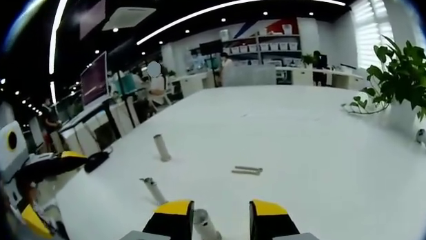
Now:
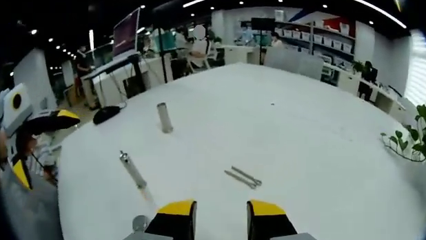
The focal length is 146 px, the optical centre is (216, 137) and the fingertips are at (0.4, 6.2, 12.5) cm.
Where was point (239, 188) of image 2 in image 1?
[245, 180]
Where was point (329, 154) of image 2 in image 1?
[304, 135]
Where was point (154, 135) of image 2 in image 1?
[155, 166]
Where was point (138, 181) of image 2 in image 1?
[162, 201]
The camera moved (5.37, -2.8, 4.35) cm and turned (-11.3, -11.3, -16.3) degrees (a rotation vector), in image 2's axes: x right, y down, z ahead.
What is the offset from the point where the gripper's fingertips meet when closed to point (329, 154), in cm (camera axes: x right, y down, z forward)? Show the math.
Match in image 1: (304, 135)
Lens distortion: too large to triangulate
Estimated depth ~ 22.7 cm
Right of the camera ~ 22.3 cm
Down from the camera ~ 3.5 cm
Offset = (right, down, depth) - fingertips = (22.3, 3.5, 22.7) - (0.4, 6.2, 12.5) = (21.9, -2.7, 10.2) cm
If I closed now, would that point be between the fingertips? no
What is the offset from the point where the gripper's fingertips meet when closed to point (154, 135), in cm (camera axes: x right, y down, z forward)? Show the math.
Match in image 1: (155, 166)
Lens distortion: small
With the camera's turn undone = (155, 166) rotated by (11.3, 11.3, 16.3) degrees = (185, 123)
Parallax in x = 185 - 154 = 31 px
Pixels from centre = 185 - 216 = -31 px
Depth = (focal length * move right - pixels from centre * move ahead) / parallax = (146 * 5.37 - (-31) * 4.35) / 31 = (784.02 - (-134.85)) / 31 = 918.87 / 31 = 29.6 cm
Right of the camera ~ -13.6 cm
Down from the camera ~ -0.4 cm
Offset = (right, down, depth) - fingertips = (-13.6, -0.4, 29.6) - (0.4, 6.2, 12.5) = (-14.0, -6.6, 17.1) cm
If I closed now, would that point be between the fingertips? no
